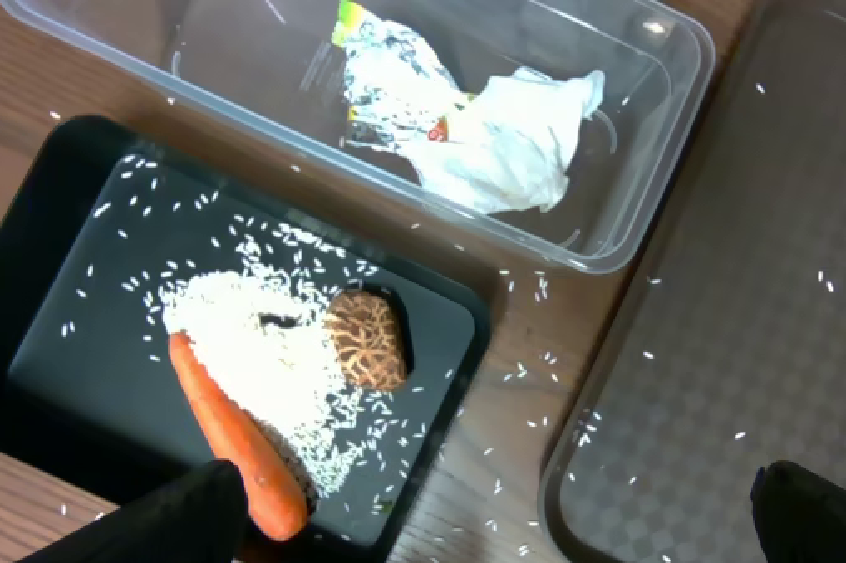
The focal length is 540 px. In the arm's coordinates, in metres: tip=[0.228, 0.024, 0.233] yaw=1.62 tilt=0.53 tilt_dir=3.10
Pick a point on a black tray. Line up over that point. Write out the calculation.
Black tray: pixel (77, 406)
Where the gripper would land: (481, 380)
Error right in the image ≈ -0.250 m
Error up in the image ≈ -0.020 m
Image right, in the arm's axes = (cos(yaw), sin(yaw)) = (cos(1.62), sin(1.62)) = (-0.049, 0.999)
Image up, in the arm's axes = (-sin(yaw), cos(yaw)) = (-0.999, -0.049)
Move = error right · image right + error up · image up = -0.250 · (-0.049, 0.999) + (-0.020) · (-0.999, -0.049) = (0.032, -0.249) m
Goal = tip + move = (0.228, 0.024) + (0.032, -0.249) = (0.260, -0.225) m
Length of the move = √(0.032² + (-0.249)²) = 0.251 m
Already lined up (within 0.02 m)? 0.251 ≥ 0.02, so no
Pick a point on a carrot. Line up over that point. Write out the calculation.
Carrot: pixel (240, 445)
Where the gripper would land: (481, 380)
Error right in the image ≈ -0.140 m
Error up in the image ≈ -0.038 m
Image right, in the arm's axes = (cos(yaw), sin(yaw)) = (cos(1.62), sin(1.62)) = (-0.049, 0.999)
Image up, in the arm's axes = (-sin(yaw), cos(yaw)) = (-0.999, -0.049)
Move = error right · image right + error up · image up = -0.140 · (-0.049, 0.999) + (-0.038) · (-0.999, -0.049) = (0.045, -0.138) m
Goal = tip + move = (0.228, 0.024) + (0.045, -0.138) = (0.273, -0.114) m
Length of the move = √(0.045² + (-0.138)²) = 0.145 m
Already lined up (within 0.02 m)? 0.145 ≥ 0.02, so no
